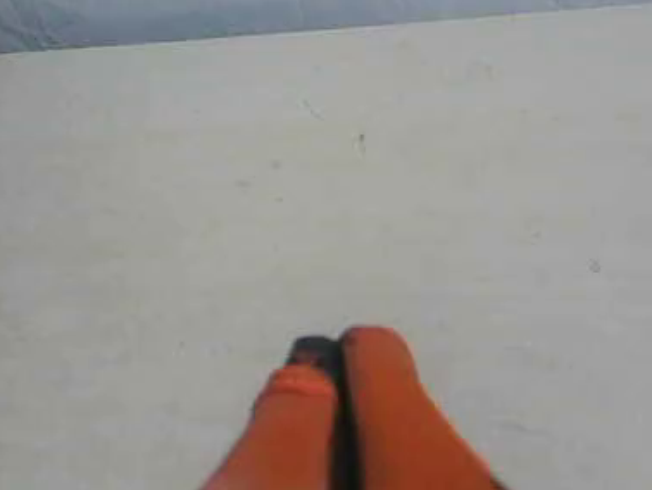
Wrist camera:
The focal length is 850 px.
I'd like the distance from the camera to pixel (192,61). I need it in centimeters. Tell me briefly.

61.8 cm from the camera.

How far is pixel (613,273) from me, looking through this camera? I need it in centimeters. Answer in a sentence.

Pixel (613,273) sits about 36.3 cm away.

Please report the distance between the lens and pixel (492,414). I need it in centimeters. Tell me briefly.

Around 31.7 cm.

